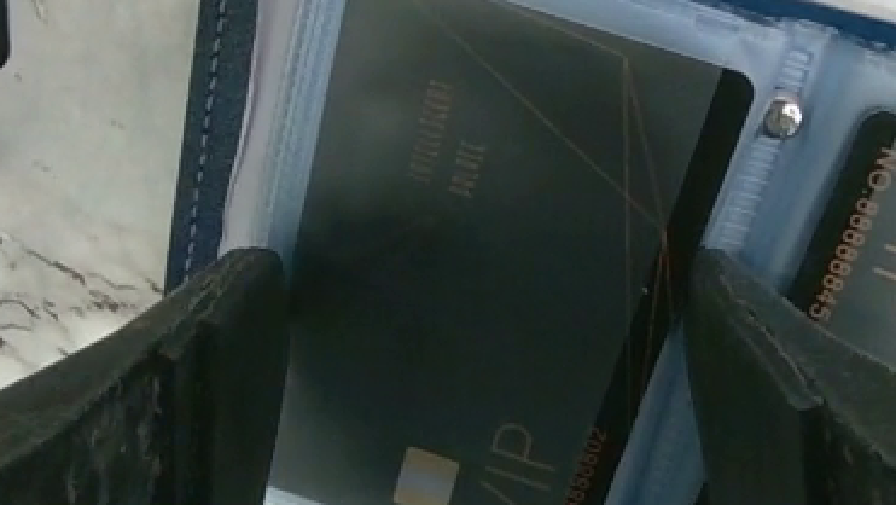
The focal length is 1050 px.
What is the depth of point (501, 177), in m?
0.138
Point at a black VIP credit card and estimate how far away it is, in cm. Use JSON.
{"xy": [525, 136], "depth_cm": 13.6}
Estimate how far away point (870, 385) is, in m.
0.093
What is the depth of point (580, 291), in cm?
14.1
